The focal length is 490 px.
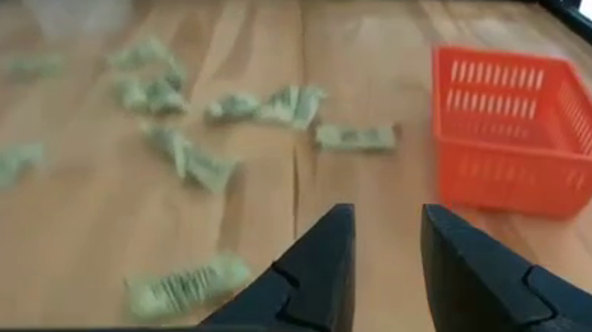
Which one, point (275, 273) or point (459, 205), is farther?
point (459, 205)

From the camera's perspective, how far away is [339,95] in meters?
0.44

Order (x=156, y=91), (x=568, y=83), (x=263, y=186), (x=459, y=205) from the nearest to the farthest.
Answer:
(x=459, y=205), (x=263, y=186), (x=568, y=83), (x=156, y=91)

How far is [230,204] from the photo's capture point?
1.044 ft

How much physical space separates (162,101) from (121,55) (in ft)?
0.39

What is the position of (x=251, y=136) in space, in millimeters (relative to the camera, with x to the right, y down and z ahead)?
(-33, -23, 381)

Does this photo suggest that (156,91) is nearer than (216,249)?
No

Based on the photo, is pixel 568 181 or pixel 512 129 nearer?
pixel 568 181

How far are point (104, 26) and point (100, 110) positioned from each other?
198 millimetres

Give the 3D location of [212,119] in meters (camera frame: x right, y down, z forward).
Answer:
(-0.065, -0.037, 0.402)

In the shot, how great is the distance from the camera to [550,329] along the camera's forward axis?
0.180 ft

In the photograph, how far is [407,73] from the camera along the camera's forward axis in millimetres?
480

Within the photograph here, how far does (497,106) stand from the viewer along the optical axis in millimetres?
397

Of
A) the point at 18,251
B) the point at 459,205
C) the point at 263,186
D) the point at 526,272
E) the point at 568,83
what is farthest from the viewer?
the point at 568,83

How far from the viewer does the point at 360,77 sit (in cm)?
46.9

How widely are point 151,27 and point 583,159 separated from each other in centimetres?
46.8

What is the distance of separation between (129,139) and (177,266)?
138mm

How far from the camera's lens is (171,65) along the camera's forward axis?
1.583 ft

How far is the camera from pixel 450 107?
406 mm

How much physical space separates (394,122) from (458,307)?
0.33 m

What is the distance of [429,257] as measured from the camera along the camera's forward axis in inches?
3.73

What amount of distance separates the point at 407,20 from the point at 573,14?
22.6 cm

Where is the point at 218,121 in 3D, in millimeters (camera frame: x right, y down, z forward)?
(-60, -36, 399)
